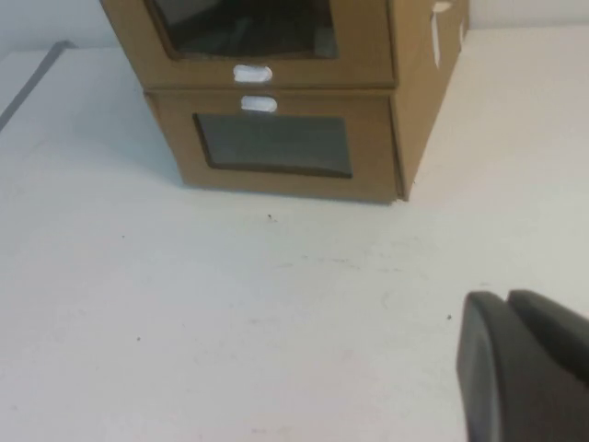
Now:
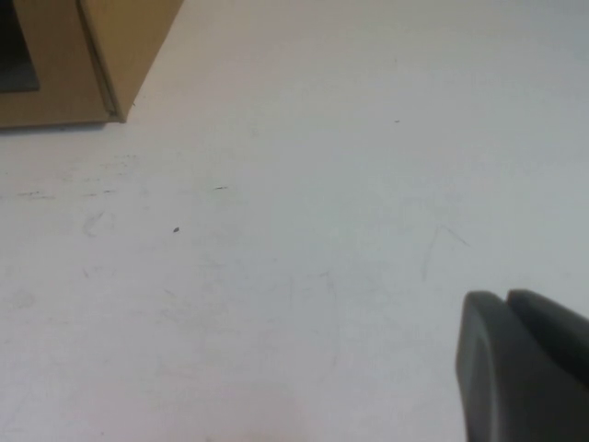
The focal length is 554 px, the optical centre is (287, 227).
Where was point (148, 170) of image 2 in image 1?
[426, 255]
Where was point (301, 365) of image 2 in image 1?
out of view
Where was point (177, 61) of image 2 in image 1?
[449, 135]
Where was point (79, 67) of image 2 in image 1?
[382, 167]
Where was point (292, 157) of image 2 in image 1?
[544, 263]
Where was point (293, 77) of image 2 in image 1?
[553, 170]
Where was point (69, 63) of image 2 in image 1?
[376, 164]
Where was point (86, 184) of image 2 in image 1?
[380, 259]
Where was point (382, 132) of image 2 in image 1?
out of view
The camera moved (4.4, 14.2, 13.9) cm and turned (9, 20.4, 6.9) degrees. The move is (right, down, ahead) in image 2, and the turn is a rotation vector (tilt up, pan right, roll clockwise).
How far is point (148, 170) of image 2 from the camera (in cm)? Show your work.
Match in image 1: (426, 255)
Lens distortion: small
Corrected for the turn = (426, 255) rotated by (-9, -20.4, -6.9) degrees = (234, 337)
Shift in y = 337 - 170 = 167 px
Pixels from centre = 337 - 227 = 110 px
Depth = (focal length × move down - pixels from centre × move ahead) / shift = (554 × 14.2 - 110 × 13.9) / 167 = (7866.8 - 1529) / 167 = 6337.8 / 167 = 38.0 cm
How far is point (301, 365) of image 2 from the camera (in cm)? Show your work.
Match in image 1: out of view, so can't triangulate
Depth by eye ≈ 25.4 cm
